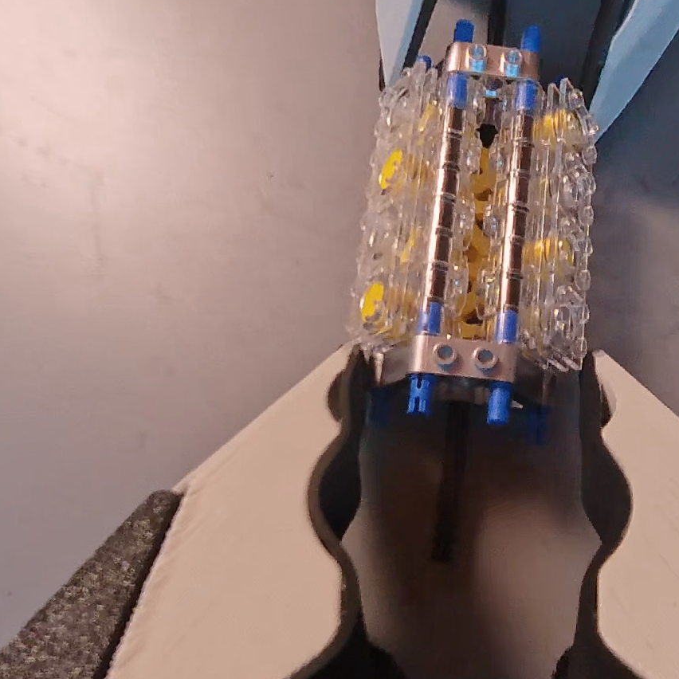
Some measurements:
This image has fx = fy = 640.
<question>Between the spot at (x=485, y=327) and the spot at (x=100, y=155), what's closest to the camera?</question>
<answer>the spot at (x=485, y=327)</answer>
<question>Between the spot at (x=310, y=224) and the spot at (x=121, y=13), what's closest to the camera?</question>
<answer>the spot at (x=310, y=224)</answer>
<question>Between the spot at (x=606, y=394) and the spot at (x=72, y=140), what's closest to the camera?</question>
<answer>the spot at (x=606, y=394)</answer>
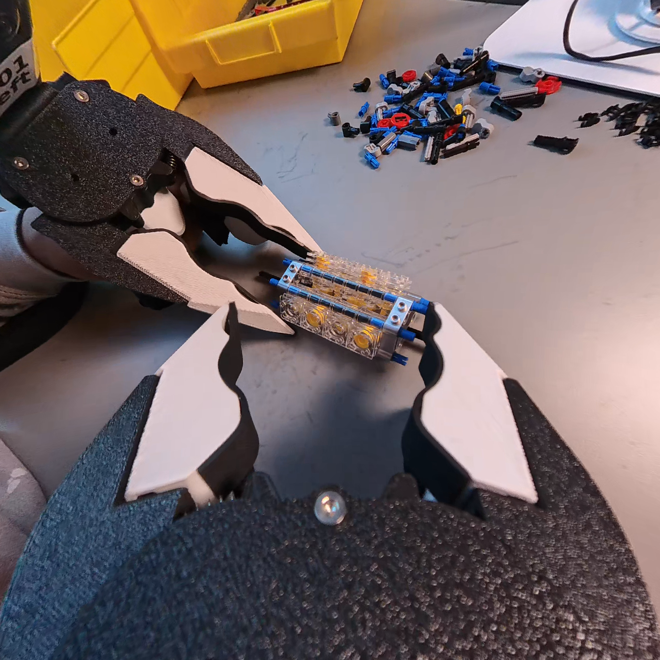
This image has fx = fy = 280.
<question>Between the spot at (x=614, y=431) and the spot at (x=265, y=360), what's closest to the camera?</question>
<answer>the spot at (x=614, y=431)</answer>
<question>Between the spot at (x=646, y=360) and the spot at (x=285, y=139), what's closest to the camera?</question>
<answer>the spot at (x=646, y=360)</answer>
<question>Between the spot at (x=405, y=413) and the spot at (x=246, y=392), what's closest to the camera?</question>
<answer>the spot at (x=405, y=413)</answer>
